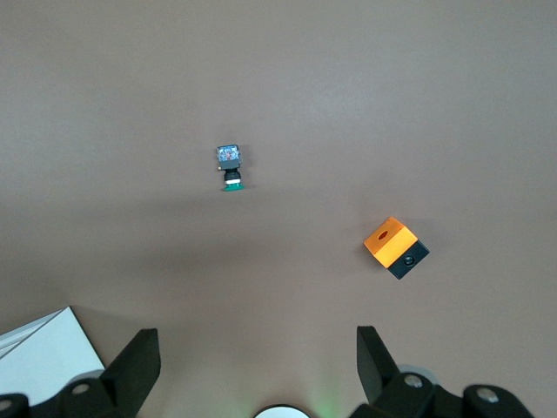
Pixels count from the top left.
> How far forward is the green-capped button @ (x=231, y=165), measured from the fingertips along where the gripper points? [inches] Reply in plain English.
The approach depth from the fingertips to the green-capped button @ (x=231, y=165) is about 16.9 inches.
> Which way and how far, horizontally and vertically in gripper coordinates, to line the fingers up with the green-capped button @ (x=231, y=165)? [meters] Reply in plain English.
Aligning the claw with the green-capped button @ (x=231, y=165) in the gripper's own frame takes 0.070 meters to the left and 0.087 meters up.
